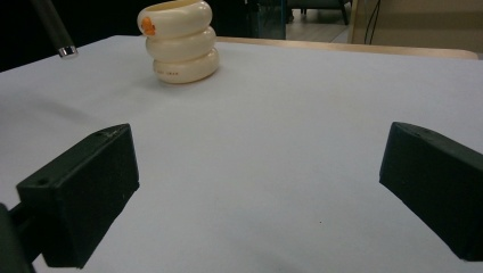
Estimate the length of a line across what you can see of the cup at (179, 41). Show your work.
True size ≈ 9.8 cm
Opposite edges: (146, 47), (215, 36)
Size in the image = √((215 - 146)² + (47 - 36)²) = 70 px
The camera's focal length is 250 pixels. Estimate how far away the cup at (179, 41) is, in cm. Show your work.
Depth = focal length · true size / size in the image = 250 · 9.8 / 70 = 35.0 cm
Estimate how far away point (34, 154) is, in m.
0.262
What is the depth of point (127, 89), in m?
0.374
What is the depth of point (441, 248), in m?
0.134
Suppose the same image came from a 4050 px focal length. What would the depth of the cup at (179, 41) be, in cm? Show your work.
Depth = focal length · true size / size in the image = 4050 · 9.8 / 70 = 567.0 cm
